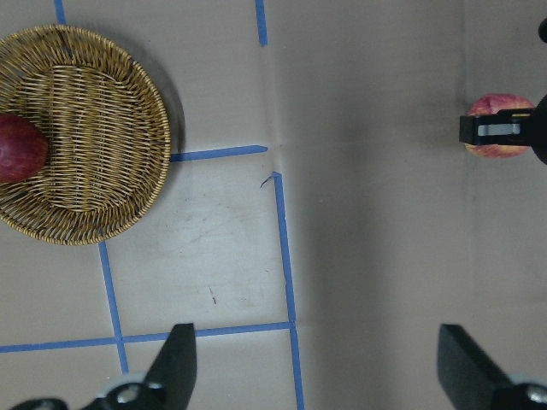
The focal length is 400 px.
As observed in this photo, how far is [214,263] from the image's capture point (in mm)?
510

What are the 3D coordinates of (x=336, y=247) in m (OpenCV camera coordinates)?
(0.075, 0.055, 0.506)

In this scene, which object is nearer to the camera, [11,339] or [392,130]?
[392,130]

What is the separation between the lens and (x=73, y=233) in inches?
19.08

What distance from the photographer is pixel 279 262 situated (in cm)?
51.0

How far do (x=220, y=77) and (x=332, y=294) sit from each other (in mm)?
307

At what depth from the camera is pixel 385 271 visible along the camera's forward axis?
51.0cm

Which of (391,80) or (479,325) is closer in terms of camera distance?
(391,80)

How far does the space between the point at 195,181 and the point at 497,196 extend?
0.379m

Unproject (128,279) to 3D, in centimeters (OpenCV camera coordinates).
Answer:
(-19.4, 9.9, 51.5)

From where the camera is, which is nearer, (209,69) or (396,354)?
(209,69)

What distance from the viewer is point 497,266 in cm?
50.9

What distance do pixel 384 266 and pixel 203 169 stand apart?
26.1 cm

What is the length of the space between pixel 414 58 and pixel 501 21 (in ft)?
0.359

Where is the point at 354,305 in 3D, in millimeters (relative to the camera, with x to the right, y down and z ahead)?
(101, 133, 518)

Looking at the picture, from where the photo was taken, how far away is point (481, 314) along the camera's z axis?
1.702 ft

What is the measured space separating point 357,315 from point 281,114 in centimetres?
27.7

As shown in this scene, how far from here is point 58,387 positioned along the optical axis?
53.9 cm

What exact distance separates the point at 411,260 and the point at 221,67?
33.7cm

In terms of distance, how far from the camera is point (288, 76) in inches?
18.69

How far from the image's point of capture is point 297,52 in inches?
18.52
